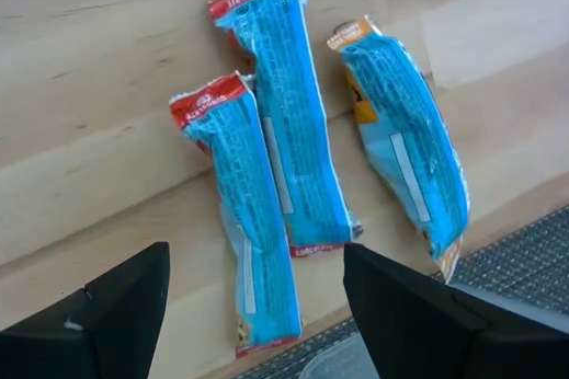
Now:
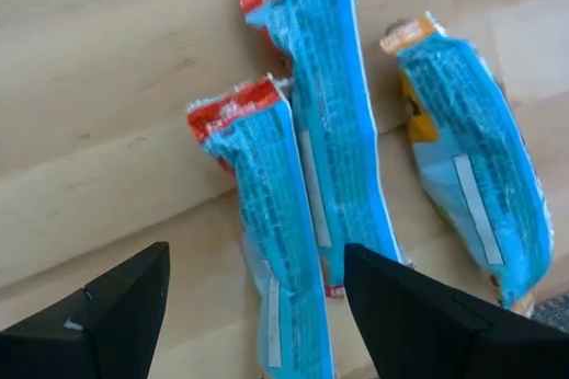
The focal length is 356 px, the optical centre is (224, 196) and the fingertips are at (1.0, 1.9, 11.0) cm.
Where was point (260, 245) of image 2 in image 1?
[235, 211]
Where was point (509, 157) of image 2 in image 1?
[431, 133]
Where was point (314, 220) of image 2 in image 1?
[278, 191]
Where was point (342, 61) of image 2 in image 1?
[296, 58]
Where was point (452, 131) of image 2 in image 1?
[387, 114]
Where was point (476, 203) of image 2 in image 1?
[409, 172]
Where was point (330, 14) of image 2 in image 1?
[284, 20]
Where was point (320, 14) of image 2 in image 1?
[276, 20]
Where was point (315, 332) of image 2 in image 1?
[283, 283]
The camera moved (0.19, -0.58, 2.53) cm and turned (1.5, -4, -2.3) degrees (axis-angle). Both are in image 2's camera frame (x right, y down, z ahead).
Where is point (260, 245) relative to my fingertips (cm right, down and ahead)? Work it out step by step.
In image 1: (235, 211)
Lens distortion: small
Corrected for the turn = (235, 211) rotated by (-1.5, 4, 2.3) degrees = (259, 221)
Disparity in y = 221 − 245 = -24 px
Pixels from centre = 221 − 196 = 25 px
Depth = (focal length × move down − pixels from centre × move ahead) / disparity = (356 × (-0.58) − 25 × 2.53) / (-24) = (-206.48 − 63.25) / (-24) = -269.73 / (-24) = 11.2 cm
Right of the camera = (x − centre x) × depth / focal length = (260 − 224) × 11.2 / 356 = 1.1 cm
Down from the camera = (y − centre y) × depth / focal length = (245 − 196) × 11.2 / 356 = 1.5 cm
From the fingertips = (right, down, depth) − fingertips = (1.1, 1.5, 11.2) − (1.0, 1.9, 11.0) = (0.1, -0.4, 0.2) cm
Between the fingers? yes
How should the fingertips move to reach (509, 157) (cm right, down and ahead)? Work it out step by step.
In image 1: (431, 133)
Lens distortion: small
Corrected for the turn = (431, 133) rotated by (-1.5, 4, 2.3) degrees = (467, 149)
Disparity in x = 467 − 509 = -42 px
Pixels from centre = 467 − 224 = 243 px
Depth = (focal length × move right − pixels from centre × move ahead) / disparity = (356 × 0.19 − 243 × 2.53) / (-42) = (67.64 − 614.79) / (-42) = -547.15 / (-42) = 13.0 cm
Right of the camera = (x − centre x) × depth / focal length = (509 − 224) × 13.0 / 356 = 10.4 cm
Down from the camera = (y − centre y) × depth / focal length = (157 − 196) × 13.0 / 356 = -1.4 cm
From the fingertips = (right, down, depth) − fingertips = (10.4, -1.4, 13.0) − (1.0, 1.9, 11.0) = (9.4, -3.3, 2.0) cm
Between the fingers? no
